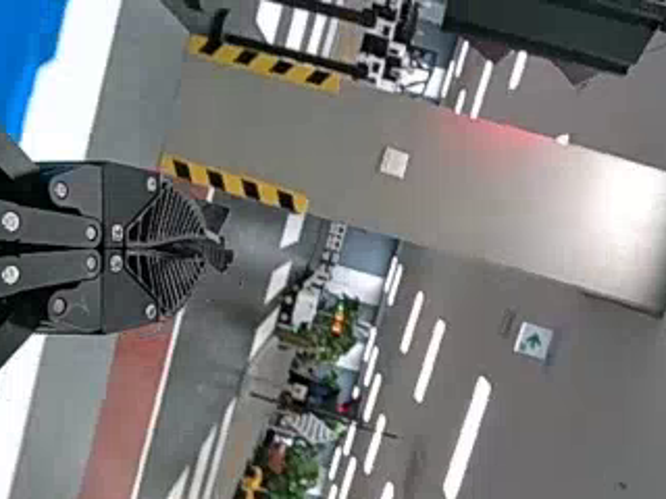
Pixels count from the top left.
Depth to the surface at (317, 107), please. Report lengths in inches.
about 87.5in
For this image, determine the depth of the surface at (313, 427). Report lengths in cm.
about 749.6cm
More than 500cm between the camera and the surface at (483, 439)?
no
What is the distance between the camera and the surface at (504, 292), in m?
about 4.243m
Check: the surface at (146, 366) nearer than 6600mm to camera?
yes
